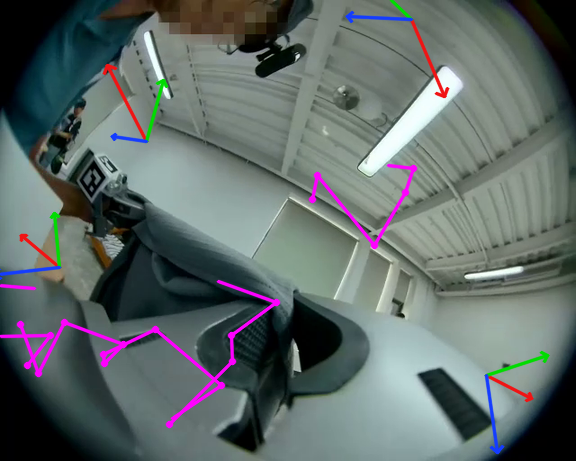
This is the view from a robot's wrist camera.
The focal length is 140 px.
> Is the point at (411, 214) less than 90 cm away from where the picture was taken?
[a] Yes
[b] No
b
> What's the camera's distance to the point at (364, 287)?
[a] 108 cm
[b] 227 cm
b
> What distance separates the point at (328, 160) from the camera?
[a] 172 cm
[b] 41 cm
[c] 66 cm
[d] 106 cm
a
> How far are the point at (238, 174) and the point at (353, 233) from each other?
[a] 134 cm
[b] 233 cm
b
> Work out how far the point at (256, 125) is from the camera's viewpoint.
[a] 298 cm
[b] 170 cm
b
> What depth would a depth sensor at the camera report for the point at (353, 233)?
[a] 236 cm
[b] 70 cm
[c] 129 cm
a
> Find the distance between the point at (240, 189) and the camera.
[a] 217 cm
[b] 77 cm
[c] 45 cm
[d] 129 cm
a
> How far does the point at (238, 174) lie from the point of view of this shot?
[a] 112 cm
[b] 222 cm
b
